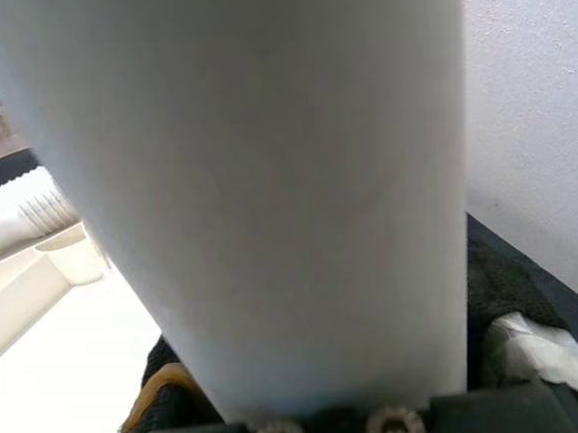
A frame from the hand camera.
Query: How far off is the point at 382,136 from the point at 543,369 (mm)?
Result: 47 mm or so.
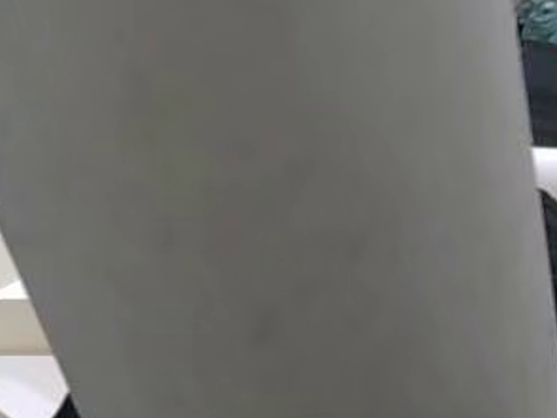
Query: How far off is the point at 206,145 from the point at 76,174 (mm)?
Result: 10 mm or so.
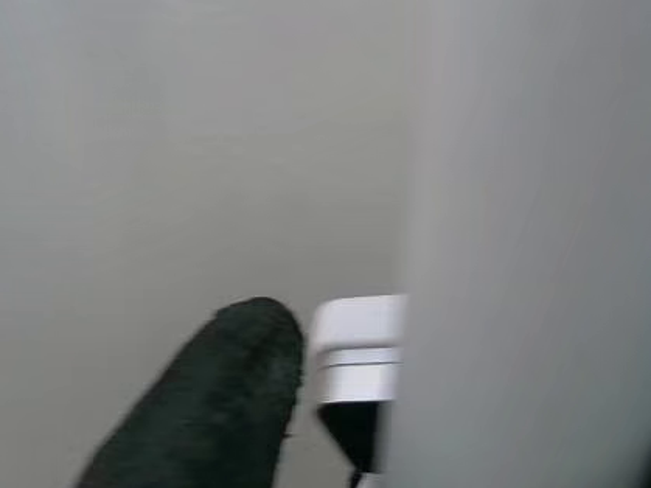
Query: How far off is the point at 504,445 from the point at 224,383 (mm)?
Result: 32 mm or so.
